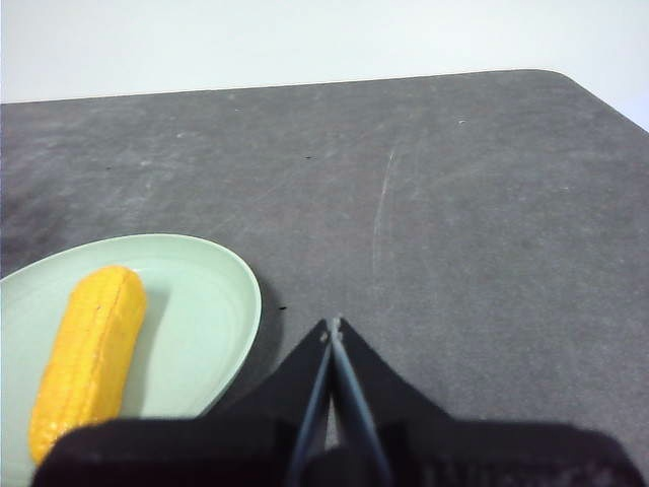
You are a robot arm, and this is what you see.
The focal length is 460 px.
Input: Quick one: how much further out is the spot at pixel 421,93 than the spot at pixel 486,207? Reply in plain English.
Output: The range offset of the spot at pixel 421,93 beyond the spot at pixel 486,207 is 270mm.
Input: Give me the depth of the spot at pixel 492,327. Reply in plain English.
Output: Relative to the camera, the spot at pixel 492,327 sits at a depth of 283mm.
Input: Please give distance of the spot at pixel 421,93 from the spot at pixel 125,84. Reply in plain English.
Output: A straight line from the spot at pixel 421,93 to the spot at pixel 125,84 would be 472mm long.
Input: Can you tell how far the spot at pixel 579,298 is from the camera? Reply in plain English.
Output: The camera sees the spot at pixel 579,298 at a depth of 298mm.
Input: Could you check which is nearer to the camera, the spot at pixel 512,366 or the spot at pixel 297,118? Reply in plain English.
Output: Between the spot at pixel 512,366 and the spot at pixel 297,118, the one more in the foreground is the spot at pixel 512,366.
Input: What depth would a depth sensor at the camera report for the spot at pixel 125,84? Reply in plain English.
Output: Measured from the camera, the spot at pixel 125,84 is 743mm away.
